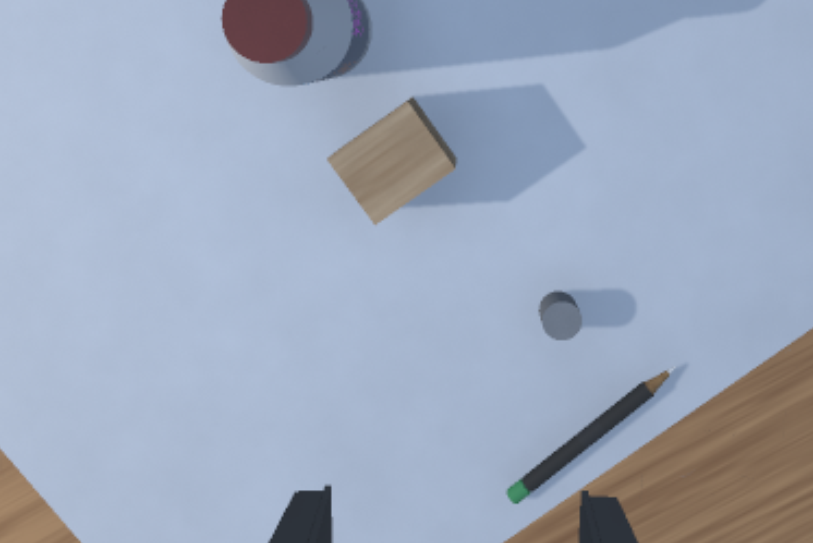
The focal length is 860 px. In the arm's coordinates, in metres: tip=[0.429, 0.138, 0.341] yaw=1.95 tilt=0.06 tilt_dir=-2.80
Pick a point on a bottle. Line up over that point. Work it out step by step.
Bottle: pixel (293, 25)
Going straight down, the gripper lands at: (461, 175)
Gap right in the image ≈ -0.060 m
Gap up in the image ≈ 0.070 m
Image right, in the arm's axes = (cos(yaw), sin(yaw)) = (cos(1.95), sin(1.95)) = (-0.370, 0.929)
Image up, in the arm's axes = (-sin(yaw), cos(yaw)) = (-0.929, -0.370)
Move = gap right × image right + gap up × image up = -0.060 × (-0.370, 0.929) + 0.070 × (-0.929, -0.370) = (-0.043, -0.082) m
Target = tip + move = (0.429, 0.138) + (-0.043, -0.082) = (0.386, 0.056) m
Distance to move = √((-0.043)² + (-0.082)²) = 0.093 m
Lined up already (within 0.02 m)? 0.093 ≥ 0.02, so no
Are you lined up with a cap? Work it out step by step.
Cap: pixel (561, 315)
Going straight down, the gripper lands at: (461, 175)
Gap right in the image ≈ 0.051 m
Gap up in the image ≈ -0.067 m
Image right, in the arm's axes = (cos(yaw), sin(yaw)) = (cos(1.95), sin(1.95)) = (-0.370, 0.929)
Image up, in the arm's axes = (-sin(yaw), cos(yaw)) = (-0.929, -0.370)
Move = gap right × image right + gap up × image up = 0.051 × (-0.370, 0.929) + (-0.067) × (-0.929, -0.370) = (0.043, 0.072) m
Target = tip + move = (0.429, 0.138) + (0.043, 0.072) = (0.472, 0.210) m
Distance to move = √(0.043² + 0.072²) = 0.084 m
Lined up (within 0.02 m)? 0.084 ≥ 0.02, so no
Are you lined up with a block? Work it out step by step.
Block: pixel (393, 160)
Going straight down, the gripper lands at: (461, 175)
Gap right in the image ≈ -0.031 m
Gap up in the image ≈ 0.012 m
Image right, in the arm's axes = (cos(yaw), sin(yaw)) = (cos(1.95), sin(1.95)) = (-0.370, 0.929)
Image up, in the arm's axes = (-sin(yaw), cos(yaw)) = (-0.929, -0.370)
Move = gap right × image right + gap up × image up = -0.031 × (-0.370, 0.929) + 0.012 × (-0.929, -0.370) = (0.000, -0.033) m
Target = tip + move = (0.429, 0.138) + (0.000, -0.033) = (0.429, 0.105) m
Distance to move = √(0.000² + (-0.033)²) = 0.033 m
Lined up (within 0.02 m)? 0.033 ≥ 0.02, so no
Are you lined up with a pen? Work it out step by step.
Pen: pixel (587, 437)
Going straight down, the gripper lands at: (461, 175)
Gap right in the image ≈ 0.068 m
Gap up in the image ≈ -0.135 m
Image right, in the arm's axes = (cos(yaw), sin(yaw)) = (cos(1.95), sin(1.95)) = (-0.370, 0.929)
Image up, in the arm's axes = (-sin(yaw), cos(yaw)) = (-0.929, -0.370)
Move = gap right × image right + gap up × image up = 0.068 × (-0.370, 0.929) + (-0.135) × (-0.929, -0.370) = (0.100, 0.113) m
Target = tip + move = (0.429, 0.138) + (0.100, 0.113) = (0.529, 0.251) m
Distance to move = √(0.100² + 0.113²) = 0.151 m
Lined up (within 0.02 m)? 0.151 ≥ 0.02, so no
